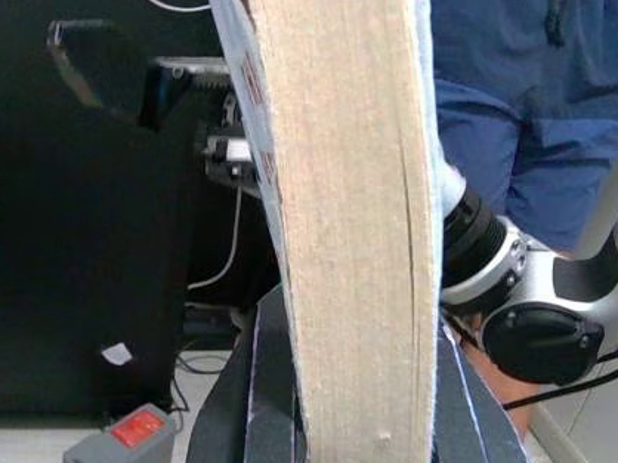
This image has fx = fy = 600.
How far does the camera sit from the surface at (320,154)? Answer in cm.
Approx. 6.1 cm.

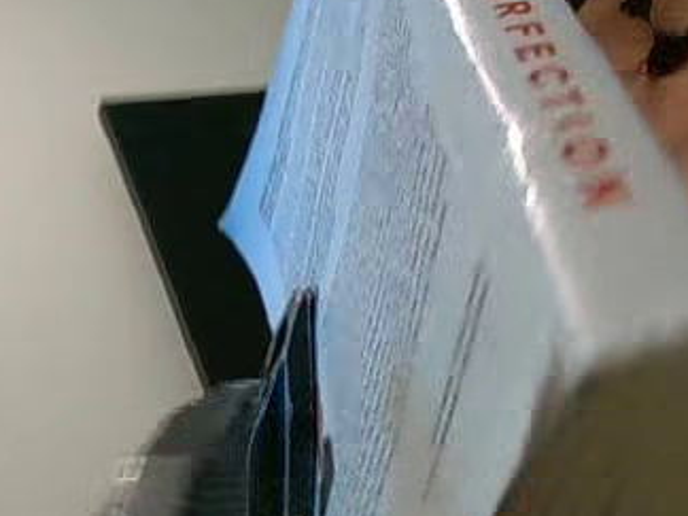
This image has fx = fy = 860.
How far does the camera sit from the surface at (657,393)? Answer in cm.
Approx. 5.7 cm.

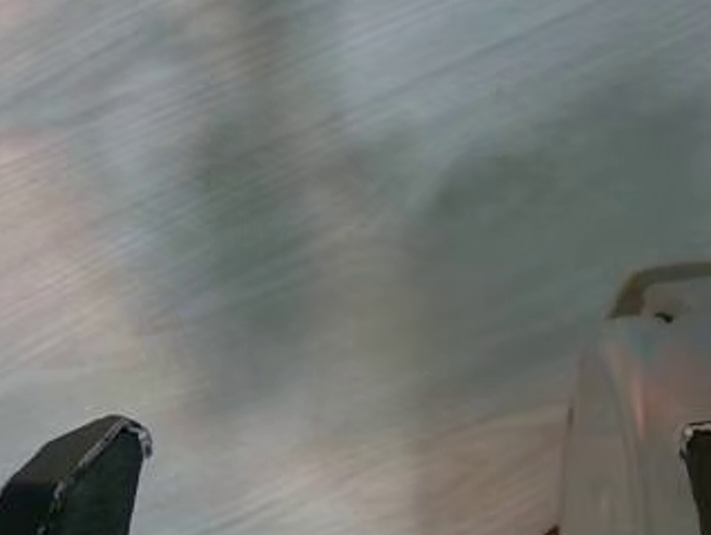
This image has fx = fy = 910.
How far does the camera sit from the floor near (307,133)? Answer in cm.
Approx. 48.1 cm.

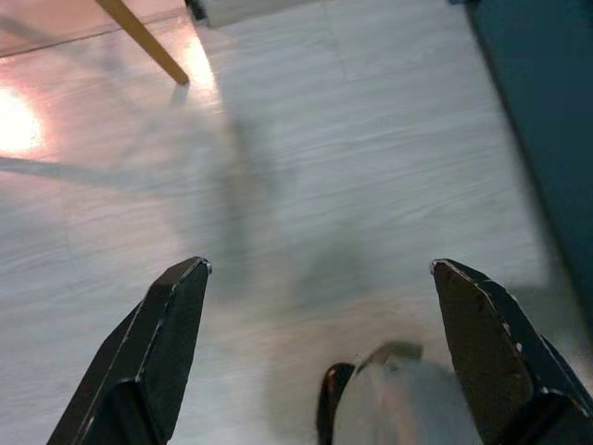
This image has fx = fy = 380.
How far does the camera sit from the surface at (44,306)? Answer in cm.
Approx. 59.5 cm.

